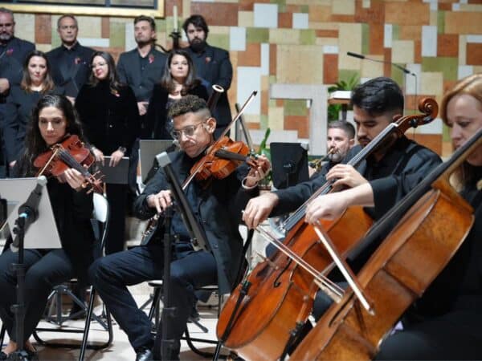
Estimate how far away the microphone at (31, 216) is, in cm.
284.2
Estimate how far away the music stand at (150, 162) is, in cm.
393.2
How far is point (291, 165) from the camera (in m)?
3.713
